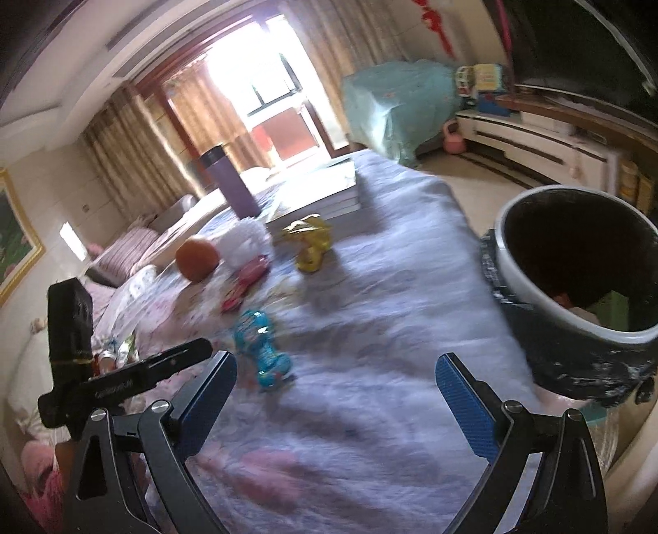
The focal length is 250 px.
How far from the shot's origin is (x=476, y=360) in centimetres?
13.3

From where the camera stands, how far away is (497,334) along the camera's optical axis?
0.453ft

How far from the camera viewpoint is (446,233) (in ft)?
0.718

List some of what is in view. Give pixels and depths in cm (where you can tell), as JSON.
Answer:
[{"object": "green carton", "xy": [615, 312]}, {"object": "black bin", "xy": [555, 357]}, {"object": "yellow wrapper", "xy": [309, 242], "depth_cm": 27.7}, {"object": "blue packet", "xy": [263, 349], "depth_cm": 21.3}, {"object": "pink packet", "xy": [247, 279], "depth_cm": 31.4}]

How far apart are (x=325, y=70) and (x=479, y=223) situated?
200.0cm

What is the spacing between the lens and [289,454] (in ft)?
0.460

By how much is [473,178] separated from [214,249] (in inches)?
52.87

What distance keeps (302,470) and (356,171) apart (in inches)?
18.56

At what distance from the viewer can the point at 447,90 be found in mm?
1200

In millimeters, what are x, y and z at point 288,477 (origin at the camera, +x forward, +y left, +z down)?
(128, 30, 126)

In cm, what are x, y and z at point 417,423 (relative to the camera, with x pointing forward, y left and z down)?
(12.4, -4.7, 8.1)

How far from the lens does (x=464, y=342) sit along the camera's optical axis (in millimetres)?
145

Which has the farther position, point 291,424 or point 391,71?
point 391,71

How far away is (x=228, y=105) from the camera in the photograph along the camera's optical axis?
268.0cm

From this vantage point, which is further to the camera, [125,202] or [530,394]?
[125,202]

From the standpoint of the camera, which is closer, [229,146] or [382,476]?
[382,476]

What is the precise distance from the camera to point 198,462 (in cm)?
15.3

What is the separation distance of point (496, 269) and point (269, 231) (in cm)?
33.0
